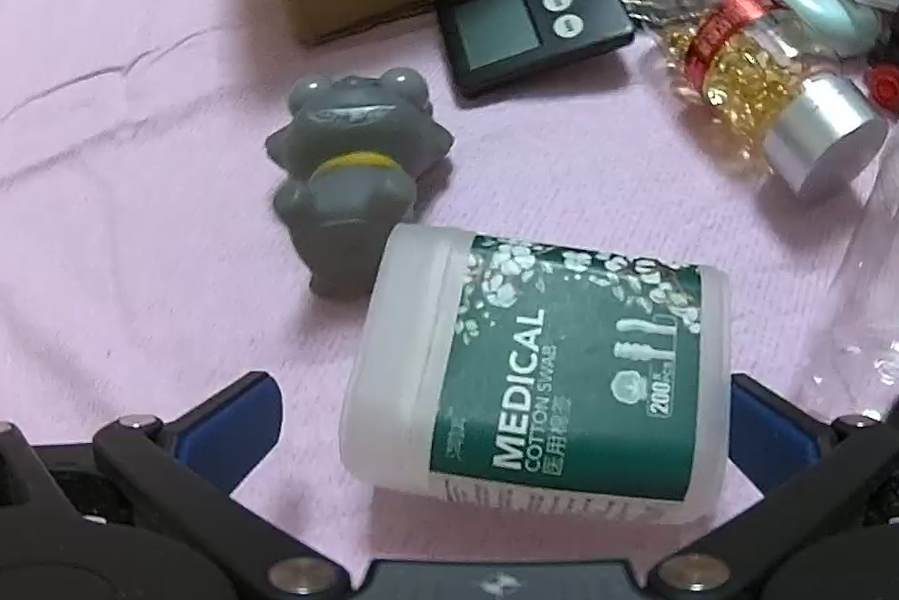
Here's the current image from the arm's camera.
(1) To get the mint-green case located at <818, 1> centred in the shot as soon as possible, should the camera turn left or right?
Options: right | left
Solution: right
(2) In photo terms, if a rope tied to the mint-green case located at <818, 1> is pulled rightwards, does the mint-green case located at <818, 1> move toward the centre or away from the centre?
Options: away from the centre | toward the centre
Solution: away from the centre
